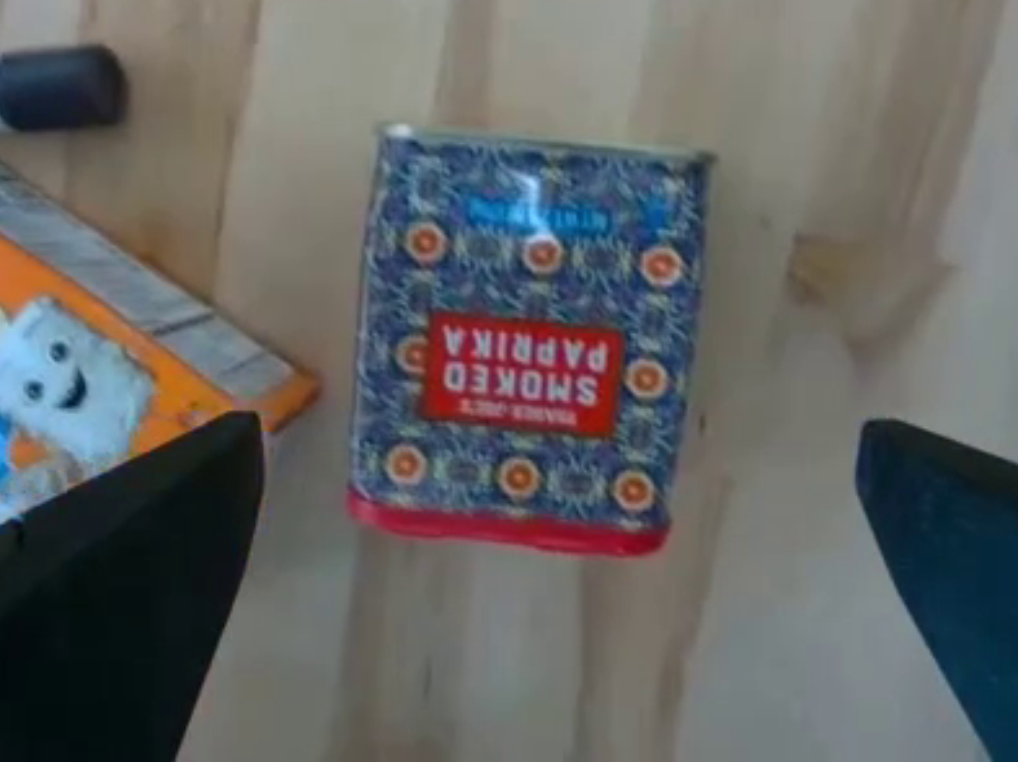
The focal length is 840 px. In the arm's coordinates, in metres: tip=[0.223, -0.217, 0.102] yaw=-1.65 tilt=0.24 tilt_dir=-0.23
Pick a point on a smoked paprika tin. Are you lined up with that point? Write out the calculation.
Smoked paprika tin: at (536, 236)
Going straight down, the gripper lands at: (532, 375)
Gap right in the image ≈ 0.000 m
Gap up in the image ≈ 0.027 m
Image right, in the arm's axes = (cos(yaw), sin(yaw)) = (cos(-1.65), sin(-1.65)) = (-0.079, -0.997)
Image up, in the arm's axes = (-sin(yaw), cos(yaw)) = (0.997, -0.079)
Move = gap right · image right + gap up · image up = 0.000 · (-0.079, -0.997) + 0.027 · (0.997, -0.079) = (0.027, -0.002) m
Goal = tip + move = (0.223, -0.217) + (0.027, -0.002) = (0.250, -0.219) m
Length of the move = √(0.027² + (-0.002)²) = 0.027 m
Lined up (within 0.02 m)? 0.027 ≥ 0.02, so no
